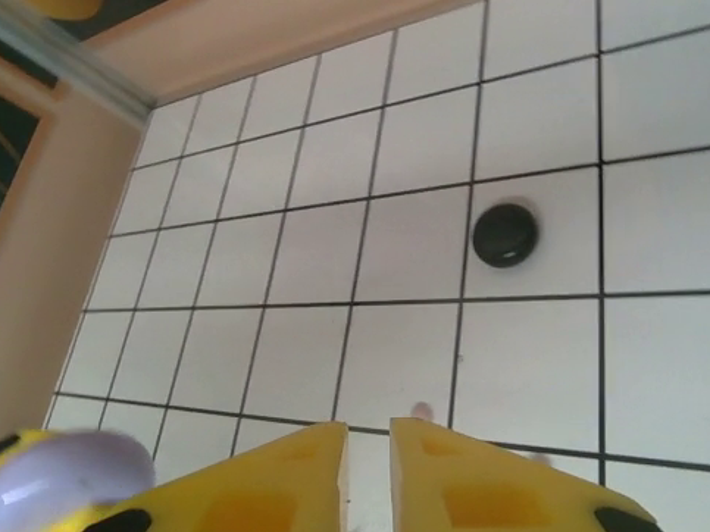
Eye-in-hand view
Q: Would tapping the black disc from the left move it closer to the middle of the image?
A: No
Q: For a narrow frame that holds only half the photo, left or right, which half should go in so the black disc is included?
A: Right
